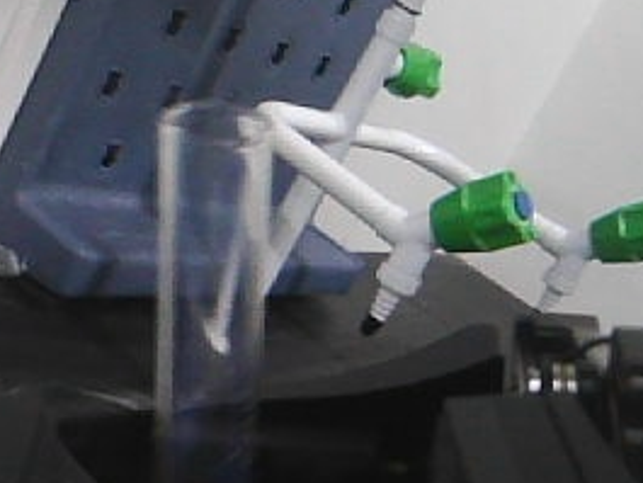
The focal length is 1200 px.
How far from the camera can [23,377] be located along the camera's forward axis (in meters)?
0.70

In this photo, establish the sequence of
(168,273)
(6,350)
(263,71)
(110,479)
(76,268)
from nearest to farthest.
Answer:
(168,273)
(110,479)
(6,350)
(76,268)
(263,71)

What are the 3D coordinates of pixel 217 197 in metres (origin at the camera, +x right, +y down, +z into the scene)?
(-0.015, -0.006, 0.174)

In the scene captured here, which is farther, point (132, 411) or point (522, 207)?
point (132, 411)

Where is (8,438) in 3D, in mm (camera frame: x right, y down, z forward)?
(-27, 17, 103)

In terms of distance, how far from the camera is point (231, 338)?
0.620 feet

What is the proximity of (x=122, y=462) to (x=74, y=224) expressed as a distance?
0.20 meters

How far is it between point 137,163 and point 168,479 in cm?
72.5

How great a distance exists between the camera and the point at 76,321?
801 mm

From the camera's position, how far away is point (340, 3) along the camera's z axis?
3.266 feet

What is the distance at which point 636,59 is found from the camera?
1428 millimetres

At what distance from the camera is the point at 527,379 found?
24.3 centimetres

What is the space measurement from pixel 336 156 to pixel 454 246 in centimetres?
19.9

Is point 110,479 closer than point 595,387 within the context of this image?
No

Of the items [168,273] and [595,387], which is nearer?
[168,273]

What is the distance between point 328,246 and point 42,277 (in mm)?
363

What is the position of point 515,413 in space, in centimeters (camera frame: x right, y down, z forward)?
(1.7, 1.5, 10.5)

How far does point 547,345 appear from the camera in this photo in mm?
249

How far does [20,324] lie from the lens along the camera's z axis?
0.76m

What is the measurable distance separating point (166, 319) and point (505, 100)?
1256 millimetres

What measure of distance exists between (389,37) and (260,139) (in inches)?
25.97

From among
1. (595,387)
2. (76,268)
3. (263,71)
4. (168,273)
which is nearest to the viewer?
(168,273)

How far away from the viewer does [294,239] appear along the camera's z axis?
0.88 m
